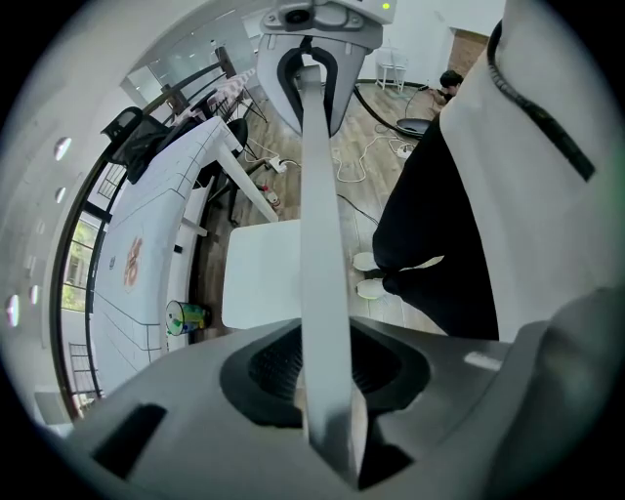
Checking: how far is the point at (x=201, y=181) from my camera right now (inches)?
Approximately 27.2 inches
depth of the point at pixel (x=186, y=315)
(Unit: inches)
Approximately 27.8 inches
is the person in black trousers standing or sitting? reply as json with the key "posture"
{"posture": "standing"}
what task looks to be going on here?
it's not clear, but it may be a gripper being set up or tried out while someone stands next to it.
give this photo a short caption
fisheye gripper view of a cluttered room
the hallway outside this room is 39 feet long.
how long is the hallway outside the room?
39 feet
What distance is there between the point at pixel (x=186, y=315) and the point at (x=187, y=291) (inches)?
Approximately 11.6 inches
